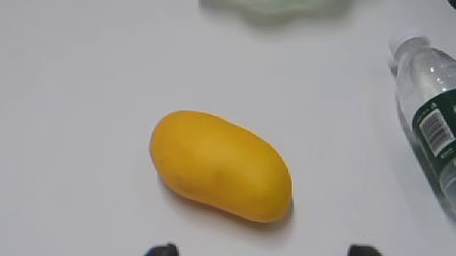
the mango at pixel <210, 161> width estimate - 2.4 in.
